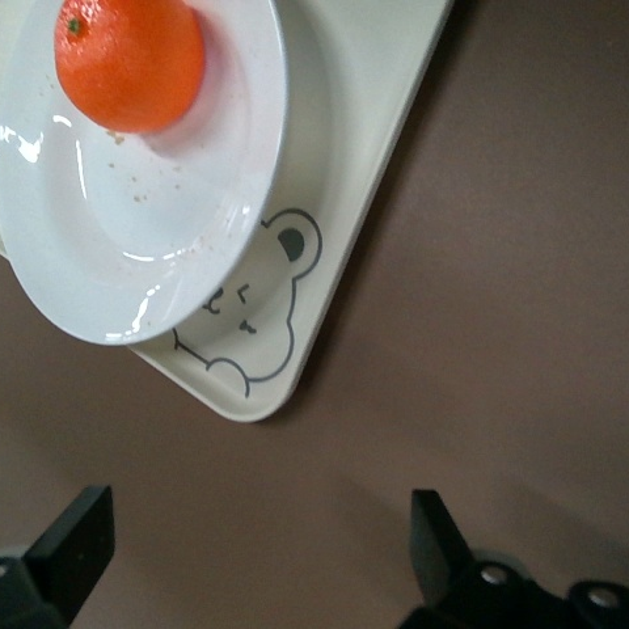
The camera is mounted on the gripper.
Question: How far do I need to slide sideways to line up with the tray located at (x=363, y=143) in mm?
Answer: 40 millimeters to the right.

Question: Are my fingertips within 100 millimeters of the orange?
Answer: No.

Question: For the gripper to line up with the tray, what vertical move in the end effector's frame is needed in mm?
Answer: 131 millimeters up.

Question: From the wrist cam's point of view, where is the plate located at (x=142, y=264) relative to the gripper's aim, horizontally and vertically in mm?
Answer: 80 millimeters to the left, 75 millimeters up.

Question: Tell me the along-axis distance from the gripper's tips to the plate. I need it in mm.
Answer: 142 millimeters.

